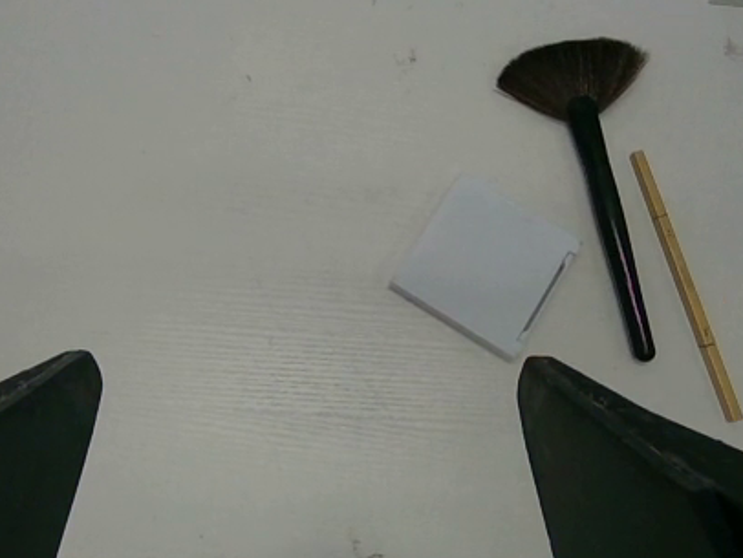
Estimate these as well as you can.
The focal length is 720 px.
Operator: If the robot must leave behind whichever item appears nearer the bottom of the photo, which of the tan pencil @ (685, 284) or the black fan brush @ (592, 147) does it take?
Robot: the black fan brush
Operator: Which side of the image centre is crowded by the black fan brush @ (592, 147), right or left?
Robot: right
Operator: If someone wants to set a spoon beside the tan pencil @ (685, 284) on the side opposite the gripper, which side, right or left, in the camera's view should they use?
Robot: right
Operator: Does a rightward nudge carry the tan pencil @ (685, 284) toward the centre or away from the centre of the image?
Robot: away from the centre
